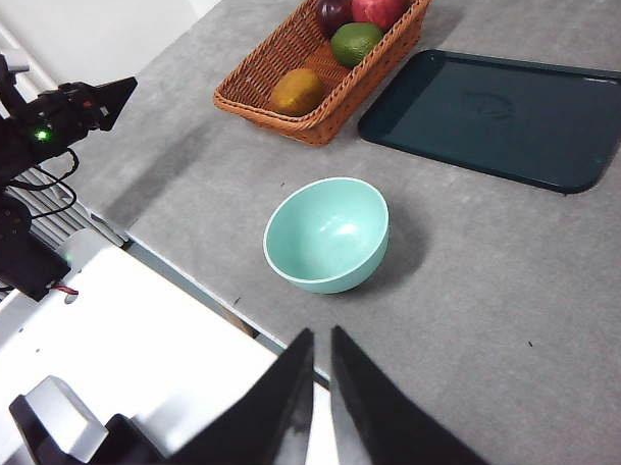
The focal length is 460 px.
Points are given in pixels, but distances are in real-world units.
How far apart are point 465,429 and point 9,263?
0.498 meters

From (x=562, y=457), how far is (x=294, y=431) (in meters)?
0.292

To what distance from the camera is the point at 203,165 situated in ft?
2.059

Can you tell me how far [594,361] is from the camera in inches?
12.82

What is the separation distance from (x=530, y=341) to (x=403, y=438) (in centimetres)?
32.1

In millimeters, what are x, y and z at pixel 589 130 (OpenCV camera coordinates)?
(269, -99, 439)

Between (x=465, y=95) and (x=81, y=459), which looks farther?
(x=465, y=95)

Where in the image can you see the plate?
(496, 116)

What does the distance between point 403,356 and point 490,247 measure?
126mm

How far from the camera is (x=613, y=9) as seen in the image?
53.1cm

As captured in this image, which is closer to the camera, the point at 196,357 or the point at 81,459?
the point at 81,459

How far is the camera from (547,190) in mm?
422

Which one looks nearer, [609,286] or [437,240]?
[609,286]

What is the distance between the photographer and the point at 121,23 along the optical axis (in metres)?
1.478

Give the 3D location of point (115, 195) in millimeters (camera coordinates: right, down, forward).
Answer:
(-274, -53, 657)

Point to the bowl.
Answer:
(327, 235)

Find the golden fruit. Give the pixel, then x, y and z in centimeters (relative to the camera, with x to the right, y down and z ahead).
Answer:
(297, 91), at (-1.6, -17.4, 56.7)

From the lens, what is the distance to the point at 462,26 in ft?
2.013

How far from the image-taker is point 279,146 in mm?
597

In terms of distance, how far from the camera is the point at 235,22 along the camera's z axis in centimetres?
85.9
